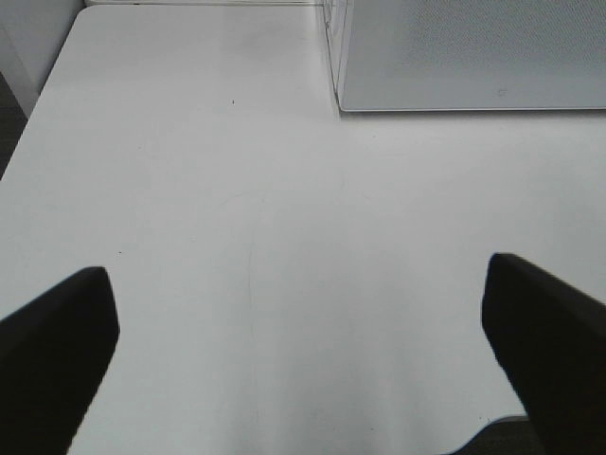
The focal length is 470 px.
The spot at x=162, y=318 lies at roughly 14.9 inches from the camera.
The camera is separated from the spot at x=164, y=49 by 24.3 inches.
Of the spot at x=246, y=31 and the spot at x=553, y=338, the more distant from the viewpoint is the spot at x=246, y=31.
